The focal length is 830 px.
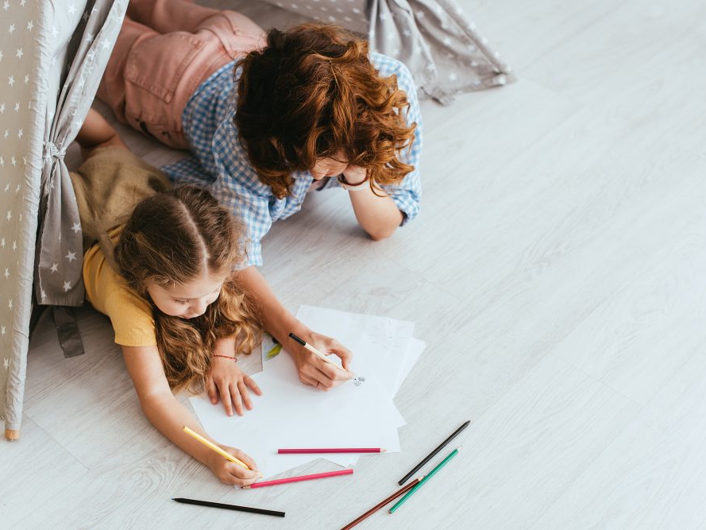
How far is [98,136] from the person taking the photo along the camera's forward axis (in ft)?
5.38

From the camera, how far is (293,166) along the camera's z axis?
1.27 meters

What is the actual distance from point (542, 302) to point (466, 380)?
0.23m

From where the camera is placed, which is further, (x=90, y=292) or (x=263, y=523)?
(x=90, y=292)

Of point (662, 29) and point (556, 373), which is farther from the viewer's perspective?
point (662, 29)

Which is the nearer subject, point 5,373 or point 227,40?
point 5,373

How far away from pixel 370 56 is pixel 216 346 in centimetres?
58

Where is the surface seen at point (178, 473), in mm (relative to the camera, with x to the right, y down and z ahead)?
(-258, 309, 1219)

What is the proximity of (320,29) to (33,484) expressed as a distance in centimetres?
81

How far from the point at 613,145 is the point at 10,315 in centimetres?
125

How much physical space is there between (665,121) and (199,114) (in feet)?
3.34

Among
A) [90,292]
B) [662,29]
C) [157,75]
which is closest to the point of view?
[90,292]

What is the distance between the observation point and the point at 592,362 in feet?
4.54

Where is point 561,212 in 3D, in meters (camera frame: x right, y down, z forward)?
(0.41, -0.10, 1.64)

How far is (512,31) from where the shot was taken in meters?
2.06

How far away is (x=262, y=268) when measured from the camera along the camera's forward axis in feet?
5.01

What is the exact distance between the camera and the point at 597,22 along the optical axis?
2.08 m

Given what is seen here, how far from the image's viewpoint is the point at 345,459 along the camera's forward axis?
1.24 meters

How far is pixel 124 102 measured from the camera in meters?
1.75

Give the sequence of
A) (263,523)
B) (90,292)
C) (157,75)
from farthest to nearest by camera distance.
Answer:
(157,75) → (90,292) → (263,523)

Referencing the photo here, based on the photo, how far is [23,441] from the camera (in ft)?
4.12

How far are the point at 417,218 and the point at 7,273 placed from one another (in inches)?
29.8

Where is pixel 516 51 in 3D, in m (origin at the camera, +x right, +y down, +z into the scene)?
(0.40, -0.52, 2.00)
